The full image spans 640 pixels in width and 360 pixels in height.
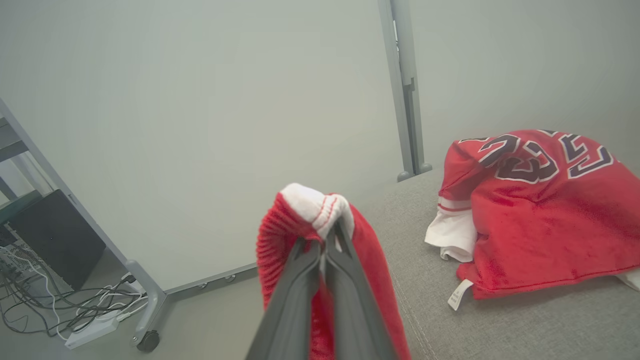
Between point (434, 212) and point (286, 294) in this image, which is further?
point (434, 212)

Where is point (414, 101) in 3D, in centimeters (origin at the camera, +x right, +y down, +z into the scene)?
(26.6, -28.2, 69.2)

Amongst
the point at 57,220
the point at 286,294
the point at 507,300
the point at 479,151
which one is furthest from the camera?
the point at 57,220

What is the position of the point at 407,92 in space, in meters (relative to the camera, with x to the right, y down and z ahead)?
(0.241, -0.304, 0.680)

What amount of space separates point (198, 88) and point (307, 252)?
67.4 centimetres

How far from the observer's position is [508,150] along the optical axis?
24.1 centimetres

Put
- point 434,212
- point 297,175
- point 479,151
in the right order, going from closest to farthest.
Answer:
point 479,151
point 434,212
point 297,175

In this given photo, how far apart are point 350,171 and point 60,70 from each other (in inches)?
30.49

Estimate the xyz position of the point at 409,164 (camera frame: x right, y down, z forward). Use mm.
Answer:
(283, -116, 780)

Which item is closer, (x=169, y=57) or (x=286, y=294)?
(x=286, y=294)

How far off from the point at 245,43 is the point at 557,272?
69.0 centimetres

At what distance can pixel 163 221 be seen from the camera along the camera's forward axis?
2.481 ft

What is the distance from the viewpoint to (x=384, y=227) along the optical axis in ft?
1.32

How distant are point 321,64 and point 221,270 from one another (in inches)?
29.08

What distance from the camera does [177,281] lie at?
871 millimetres

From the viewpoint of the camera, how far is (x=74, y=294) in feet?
3.95

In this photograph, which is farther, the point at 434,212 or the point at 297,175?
the point at 297,175

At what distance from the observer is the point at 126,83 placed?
1.902 ft

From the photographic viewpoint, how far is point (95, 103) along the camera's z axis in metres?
0.59

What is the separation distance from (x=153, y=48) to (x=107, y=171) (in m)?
0.36

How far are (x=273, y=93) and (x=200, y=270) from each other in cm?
64.7

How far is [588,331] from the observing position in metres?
0.18

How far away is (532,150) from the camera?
22.7 cm
